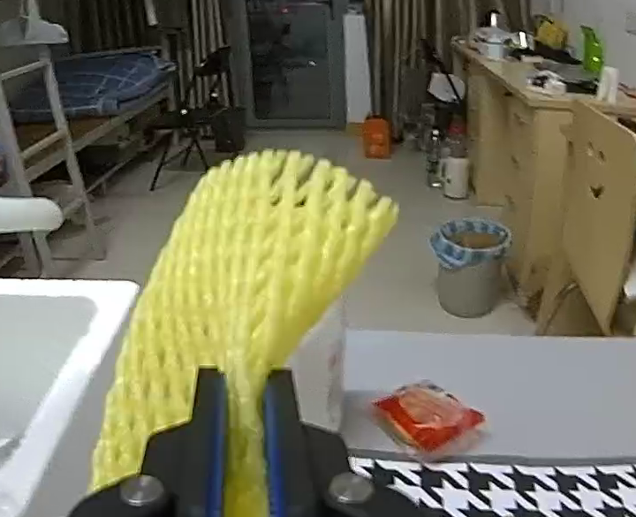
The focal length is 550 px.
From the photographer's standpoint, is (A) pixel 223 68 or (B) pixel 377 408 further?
(A) pixel 223 68

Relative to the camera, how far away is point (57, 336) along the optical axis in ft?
1.009

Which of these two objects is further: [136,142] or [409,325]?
[136,142]

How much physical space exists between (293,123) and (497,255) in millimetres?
2659

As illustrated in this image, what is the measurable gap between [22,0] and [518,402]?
2.142 metres

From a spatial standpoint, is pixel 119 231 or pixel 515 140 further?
pixel 119 231

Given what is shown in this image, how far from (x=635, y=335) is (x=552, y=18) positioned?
8.387 feet

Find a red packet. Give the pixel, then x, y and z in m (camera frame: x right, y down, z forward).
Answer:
(427, 413), at (0.087, 0.119, 0.404)

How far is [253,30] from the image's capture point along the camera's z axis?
3.740 meters

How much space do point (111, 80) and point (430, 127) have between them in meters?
2.011

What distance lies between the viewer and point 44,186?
2.314 metres

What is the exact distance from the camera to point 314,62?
3812 millimetres

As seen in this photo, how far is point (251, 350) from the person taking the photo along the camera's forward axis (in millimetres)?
119

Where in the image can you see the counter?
(552,377)

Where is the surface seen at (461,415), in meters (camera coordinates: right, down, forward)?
(0.112, 0.120, 0.395)

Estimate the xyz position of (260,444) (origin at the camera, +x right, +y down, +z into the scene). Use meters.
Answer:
(-0.011, 0.039, 0.109)

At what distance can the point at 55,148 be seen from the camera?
204.4 cm

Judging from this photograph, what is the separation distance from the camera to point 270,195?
0.147 m

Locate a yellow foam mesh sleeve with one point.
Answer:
(252, 280)

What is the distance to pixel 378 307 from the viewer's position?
193.3cm
